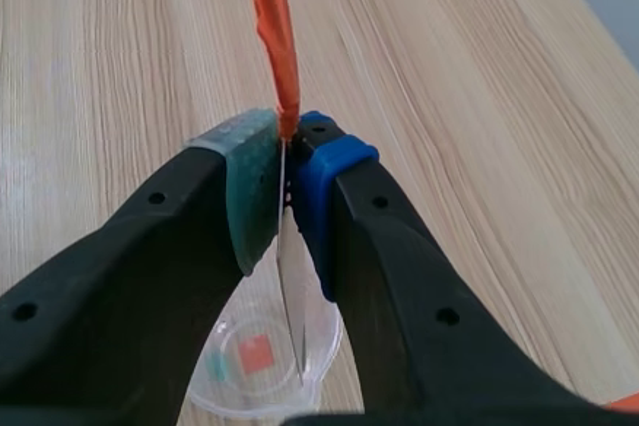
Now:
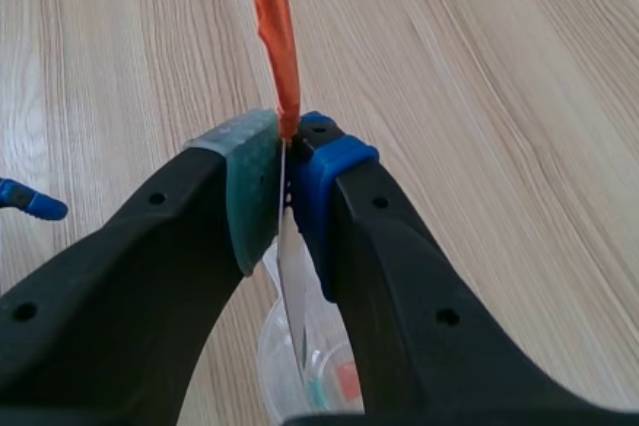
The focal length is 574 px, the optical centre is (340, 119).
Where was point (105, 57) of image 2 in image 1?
[43, 46]
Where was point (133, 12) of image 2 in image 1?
[75, 6]
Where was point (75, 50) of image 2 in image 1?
[13, 37]
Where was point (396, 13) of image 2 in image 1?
[326, 27]
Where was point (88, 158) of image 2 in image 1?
[15, 138]
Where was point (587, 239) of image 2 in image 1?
[481, 239]
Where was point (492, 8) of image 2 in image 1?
[415, 28]
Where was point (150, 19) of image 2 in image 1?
[92, 14]
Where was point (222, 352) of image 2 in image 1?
hidden
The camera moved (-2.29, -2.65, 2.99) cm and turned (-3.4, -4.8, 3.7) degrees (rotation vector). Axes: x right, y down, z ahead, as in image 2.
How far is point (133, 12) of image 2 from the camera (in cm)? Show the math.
Match in image 1: (75, 6)
Lens distortion: small
Without the rotation = (75, 6) rotated by (3.4, 4.8, -3.7) degrees = (121, -10)
Disparity in y = -10 - 12 = -22 px
Pixels from centre = -10 - 119 = -129 px
Depth = (focal length * move down - pixels from centre * move ahead) / disparity = (574 * (-2.65) - (-129) * 2.99) / (-22) = (-1521.1 - (-385.71)) / (-22) = -1135.39 / (-22) = 51.6 cm
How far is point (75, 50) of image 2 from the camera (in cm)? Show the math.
Match in image 1: (13, 37)
Lens distortion: small
Without the rotation = (13, 37) rotated by (3.4, 4.8, -3.7) degrees = (66, 25)
Disparity in y = 25 - 50 = -25 px
Pixels from centre = 25 - 119 = -94 px
Depth = (focal length * move down - pixels from centre * move ahead) / disparity = (574 * (-2.65) - (-94) * 2.99) / (-25) = (-1521.1 - (-281.06)) / (-25) = -1240.04 / (-25) = 49.6 cm
